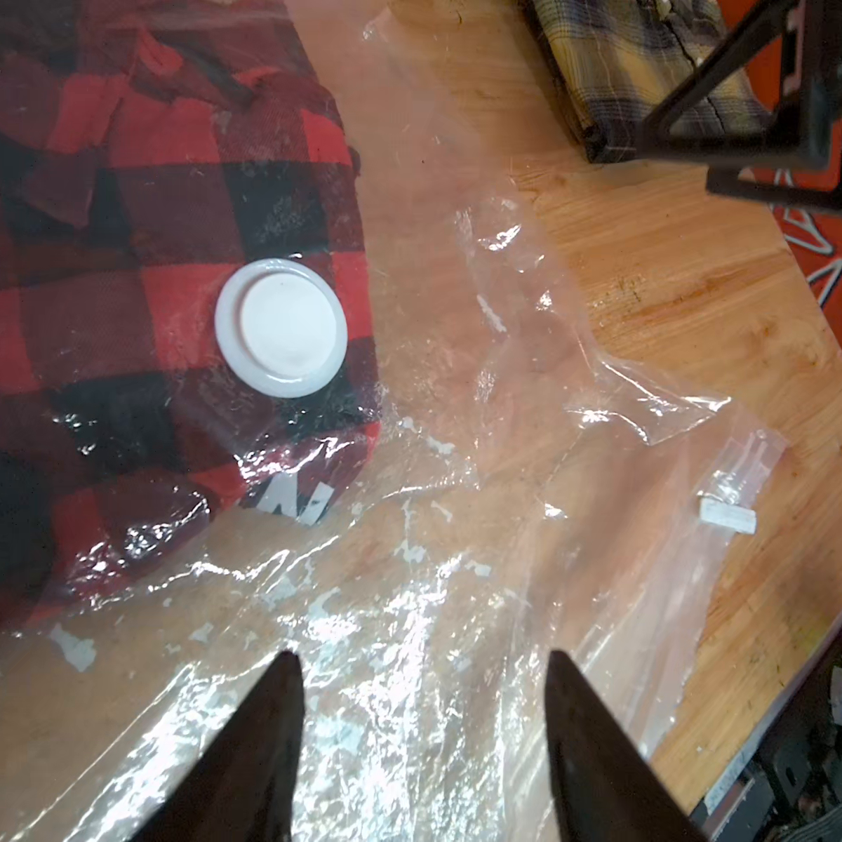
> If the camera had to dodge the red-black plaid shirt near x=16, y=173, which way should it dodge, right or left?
Right
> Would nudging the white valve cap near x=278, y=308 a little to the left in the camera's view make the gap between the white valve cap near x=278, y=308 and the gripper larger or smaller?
Larger
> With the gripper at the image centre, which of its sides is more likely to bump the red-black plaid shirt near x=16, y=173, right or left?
Left
